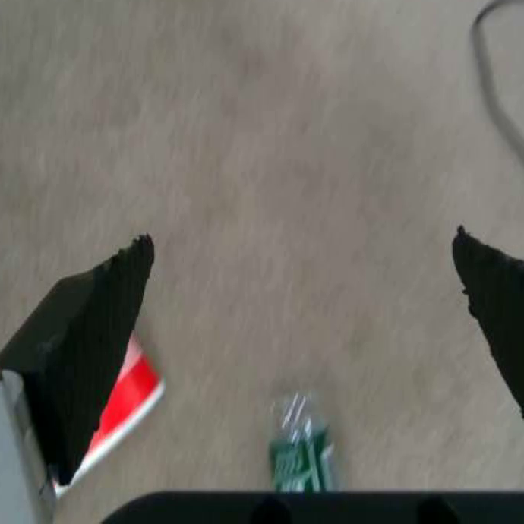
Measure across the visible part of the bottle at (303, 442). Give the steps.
Actual size ≈ 5.4 cm
Opposite edges: (269, 442), (331, 442)
Apparent size = 331 − 269 = 62 px
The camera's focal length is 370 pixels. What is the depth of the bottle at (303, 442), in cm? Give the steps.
Distance = focal length × actual size ÷ apparent size = 370 × 5.4 ÷ 62 = 32.2 cm
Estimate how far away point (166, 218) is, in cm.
40.0
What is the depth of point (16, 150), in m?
0.384
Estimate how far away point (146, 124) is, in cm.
42.3
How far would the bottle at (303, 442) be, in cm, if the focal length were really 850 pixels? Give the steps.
Distance = focal length × actual size ÷ apparent size = 850 × 5.4 ÷ 62 = 74.0 cm
